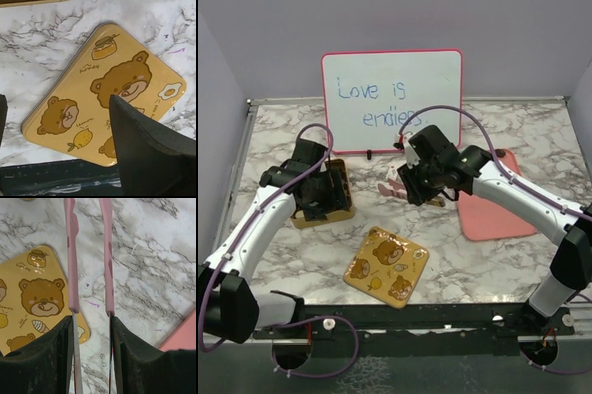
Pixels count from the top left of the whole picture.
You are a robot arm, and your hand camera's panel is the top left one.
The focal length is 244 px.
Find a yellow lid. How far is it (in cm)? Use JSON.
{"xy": [121, 83], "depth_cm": 31.4}
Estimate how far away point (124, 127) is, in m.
0.109
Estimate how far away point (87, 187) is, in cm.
41.7
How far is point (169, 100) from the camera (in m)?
0.356
